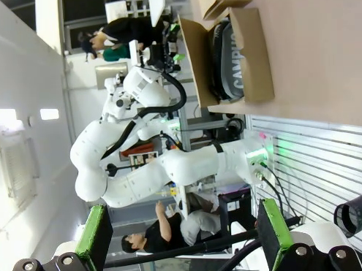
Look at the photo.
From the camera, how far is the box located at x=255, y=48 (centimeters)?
Maybe 65.3 cm.
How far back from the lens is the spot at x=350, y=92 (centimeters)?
39.9 cm.
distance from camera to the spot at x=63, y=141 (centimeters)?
Estimated at 514.0 cm.
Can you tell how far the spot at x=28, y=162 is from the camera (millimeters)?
Its depth is about 3219 mm.
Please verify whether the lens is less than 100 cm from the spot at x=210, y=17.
Yes.
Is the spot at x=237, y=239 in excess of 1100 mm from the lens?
No.
